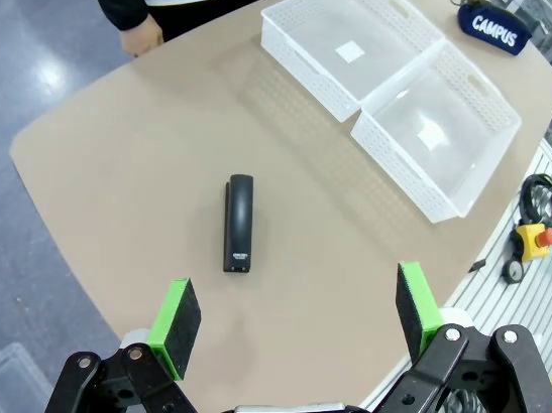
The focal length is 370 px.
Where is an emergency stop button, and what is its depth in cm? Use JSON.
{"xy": [533, 235], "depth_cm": 64.7}
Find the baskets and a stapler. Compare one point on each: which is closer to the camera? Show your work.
Baskets: pixel (392, 86), depth ≈ 53.7 cm
Stapler: pixel (238, 223), depth ≈ 42.2 cm
Depths: 42.2 < 53.7
Closer: stapler
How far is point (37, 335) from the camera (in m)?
1.095
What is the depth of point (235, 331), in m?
0.419
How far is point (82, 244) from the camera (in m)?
0.425
